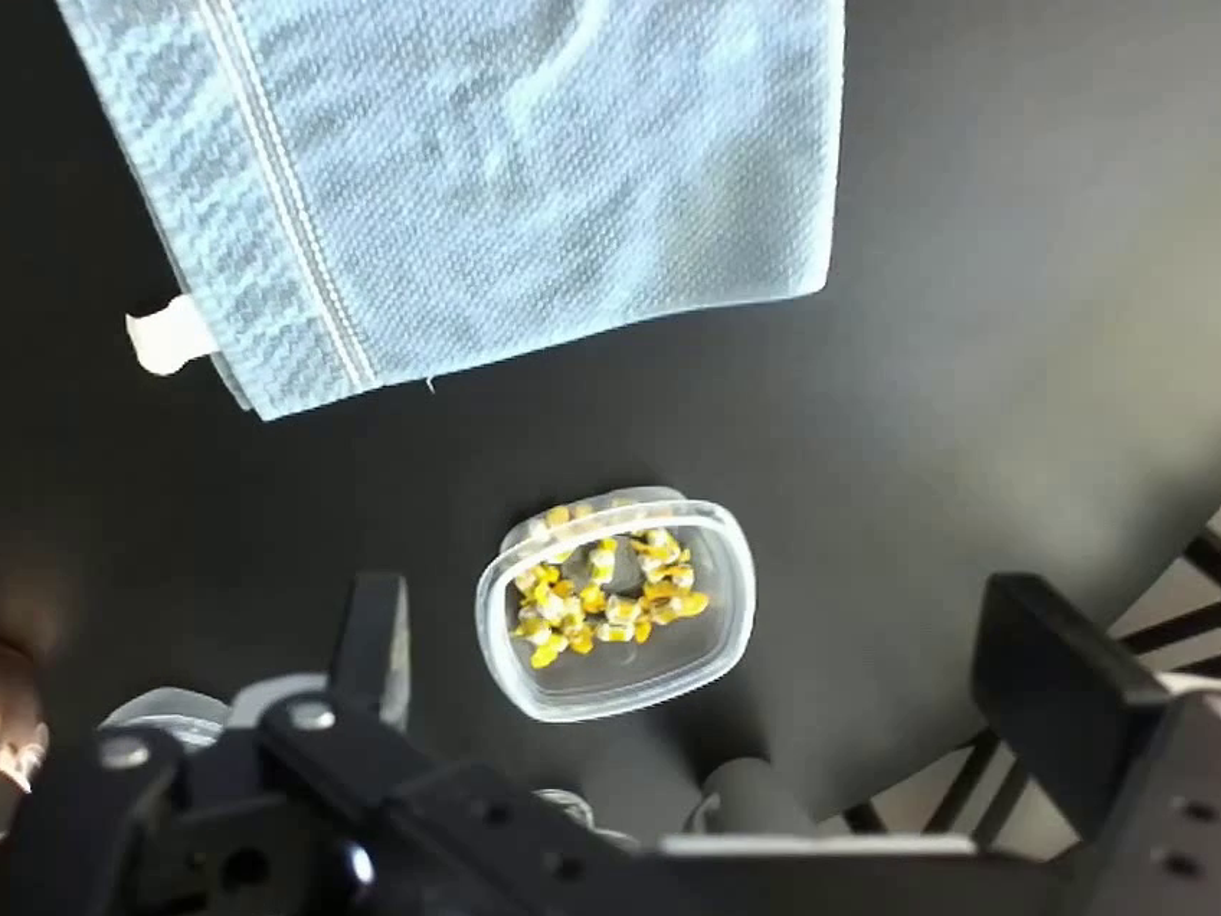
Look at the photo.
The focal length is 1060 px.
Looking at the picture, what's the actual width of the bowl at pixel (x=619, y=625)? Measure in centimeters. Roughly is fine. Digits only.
19

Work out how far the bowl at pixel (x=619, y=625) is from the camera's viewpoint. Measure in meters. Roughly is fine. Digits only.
0.75

